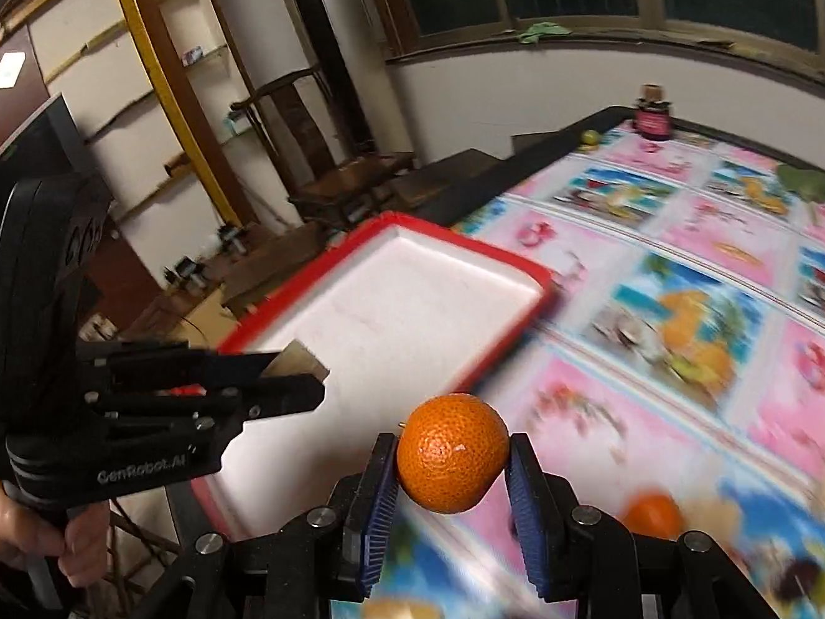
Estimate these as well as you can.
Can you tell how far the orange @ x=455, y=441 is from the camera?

4 inches

